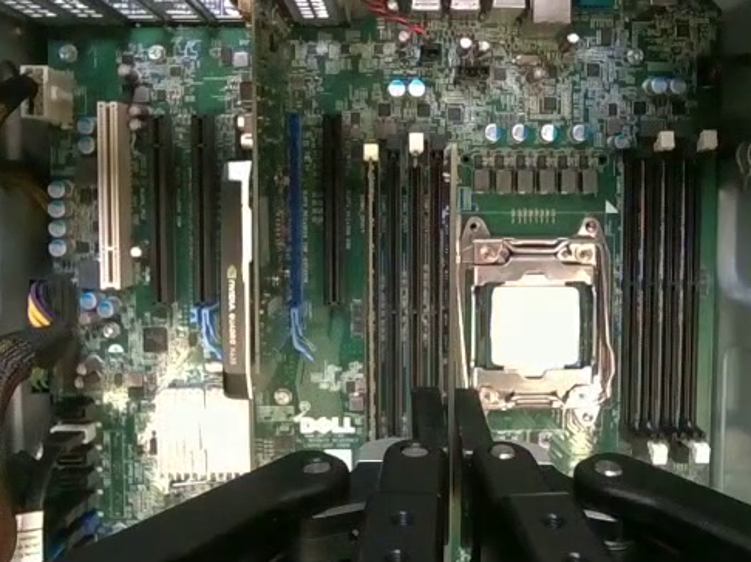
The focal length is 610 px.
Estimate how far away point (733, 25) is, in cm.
28.0
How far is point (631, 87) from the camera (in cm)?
29.2
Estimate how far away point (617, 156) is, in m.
0.294
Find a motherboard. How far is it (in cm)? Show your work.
Pixel: (312, 224)
Edges: (54, 271), (713, 236)
Span in pixels = √((713 - 54)² + (271 - 236)²) = 660 px
Physical span ≈ 31.8 cm
Depth = focal length · physical span / span in pixels = 610 · 31.8 / 660 = 29.4 cm
